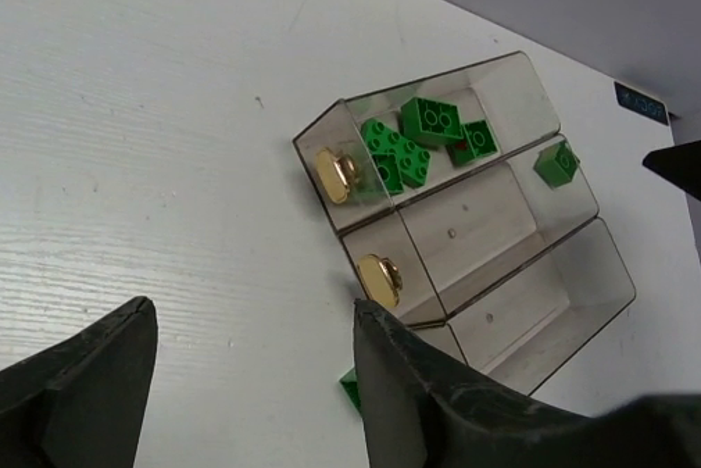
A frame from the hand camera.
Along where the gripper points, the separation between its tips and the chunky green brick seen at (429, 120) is 290 millimetres.
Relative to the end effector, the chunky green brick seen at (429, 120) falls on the right.
